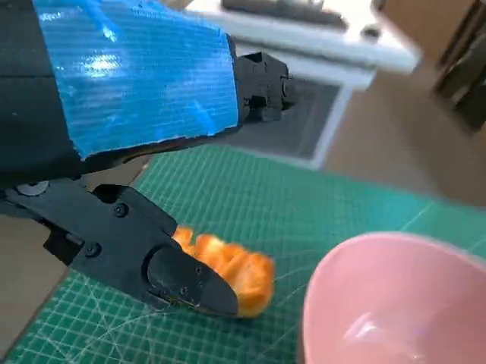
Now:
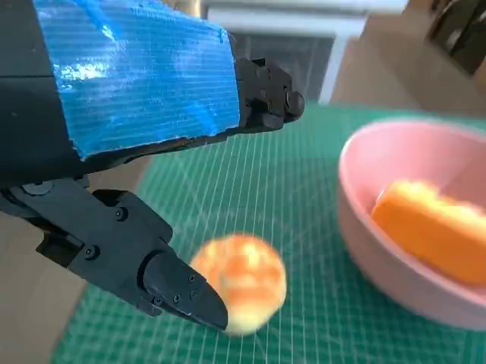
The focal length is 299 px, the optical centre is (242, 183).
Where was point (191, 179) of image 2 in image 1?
hidden
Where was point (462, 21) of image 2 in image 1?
[467, 81]
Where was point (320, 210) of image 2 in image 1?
[289, 321]
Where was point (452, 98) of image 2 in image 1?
[452, 156]
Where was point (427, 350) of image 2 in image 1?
out of view
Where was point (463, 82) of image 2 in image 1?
[464, 141]
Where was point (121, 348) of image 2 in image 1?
out of view
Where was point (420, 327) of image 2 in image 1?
out of view
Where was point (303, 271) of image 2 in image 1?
out of view
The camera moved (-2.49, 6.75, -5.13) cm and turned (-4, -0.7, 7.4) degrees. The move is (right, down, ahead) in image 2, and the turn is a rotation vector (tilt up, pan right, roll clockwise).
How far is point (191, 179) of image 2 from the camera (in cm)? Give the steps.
In image 1: hidden, so can't triangulate
Depth: about 33.9 cm
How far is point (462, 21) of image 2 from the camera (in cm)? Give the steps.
In image 1: (467, 81)
Lens distortion: small
Corrected for the turn = (467, 81) rotated by (4, 0.7, -7.4) degrees = (463, 26)
Disparity in y = 26 - 21 = 5 px, too small to triangulate
Depth: about 230.3 cm
